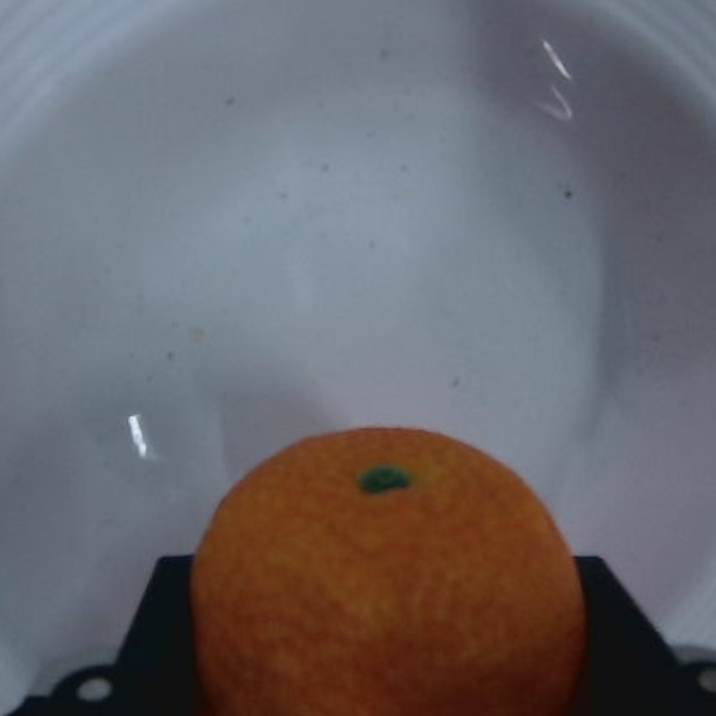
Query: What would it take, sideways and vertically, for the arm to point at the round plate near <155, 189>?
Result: left 4.0 centimetres / up 8.0 centimetres
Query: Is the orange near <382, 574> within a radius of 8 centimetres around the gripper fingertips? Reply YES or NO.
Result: YES
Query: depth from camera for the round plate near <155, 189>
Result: 13.8 centimetres
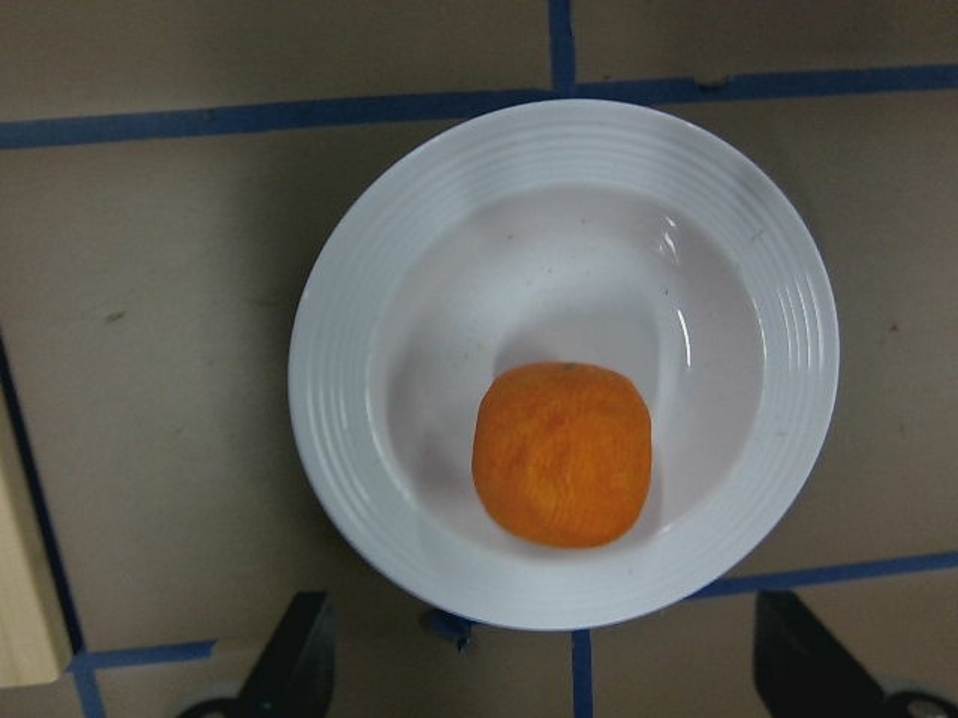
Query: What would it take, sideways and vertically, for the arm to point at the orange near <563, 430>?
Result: right 1.8 centimetres / up 2.0 centimetres
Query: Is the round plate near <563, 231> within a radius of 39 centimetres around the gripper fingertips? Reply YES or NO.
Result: YES
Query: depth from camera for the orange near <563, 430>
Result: 26.6 centimetres
